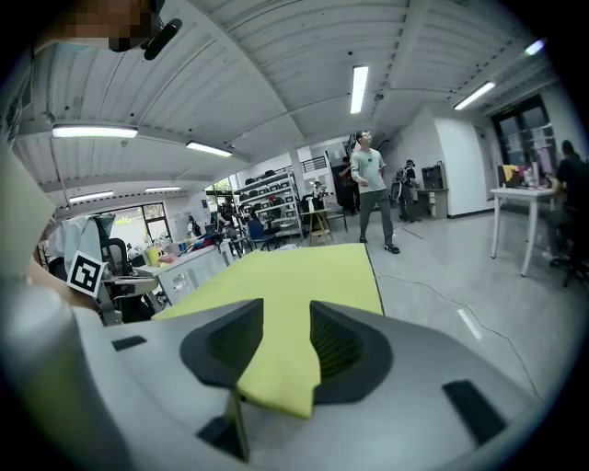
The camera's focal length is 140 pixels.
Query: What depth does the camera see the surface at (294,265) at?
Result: About 0.564 m.
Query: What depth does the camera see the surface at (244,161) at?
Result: About 3.864 m.
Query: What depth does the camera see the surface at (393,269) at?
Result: About 1.290 m.
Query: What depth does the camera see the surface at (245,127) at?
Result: About 2.470 m.
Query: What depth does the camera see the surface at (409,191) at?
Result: About 2.581 m.
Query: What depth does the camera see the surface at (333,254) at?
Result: About 0.581 m.
